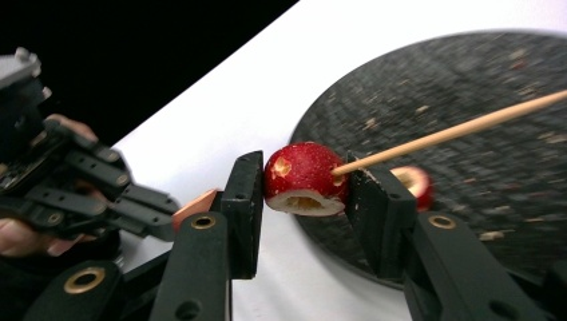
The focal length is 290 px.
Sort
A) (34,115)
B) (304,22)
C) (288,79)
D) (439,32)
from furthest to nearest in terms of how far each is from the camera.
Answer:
(304,22) > (288,79) > (439,32) > (34,115)

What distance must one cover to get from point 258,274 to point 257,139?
0.15 m

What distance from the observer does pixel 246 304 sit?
19.1cm

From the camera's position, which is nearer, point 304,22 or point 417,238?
point 417,238

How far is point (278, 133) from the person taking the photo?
302mm

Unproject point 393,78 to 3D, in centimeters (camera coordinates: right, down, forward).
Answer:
(9.4, -7.0, 24.6)

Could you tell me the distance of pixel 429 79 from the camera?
22.8 cm

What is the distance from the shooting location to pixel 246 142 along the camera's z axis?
319 mm

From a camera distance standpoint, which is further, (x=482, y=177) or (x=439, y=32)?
(x=439, y=32)

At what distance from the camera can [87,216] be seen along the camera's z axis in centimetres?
16.3

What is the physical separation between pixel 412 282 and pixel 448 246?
0.01 metres

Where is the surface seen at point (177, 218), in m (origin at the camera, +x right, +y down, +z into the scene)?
(-0.057, 0.032, 0.157)

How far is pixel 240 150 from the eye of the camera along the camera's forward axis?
1.034 ft

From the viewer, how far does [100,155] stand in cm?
18.9

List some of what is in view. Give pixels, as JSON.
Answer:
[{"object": "skewer", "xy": [454, 131]}]

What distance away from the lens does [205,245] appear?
61 millimetres

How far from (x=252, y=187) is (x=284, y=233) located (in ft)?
0.47

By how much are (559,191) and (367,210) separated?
4.71 inches
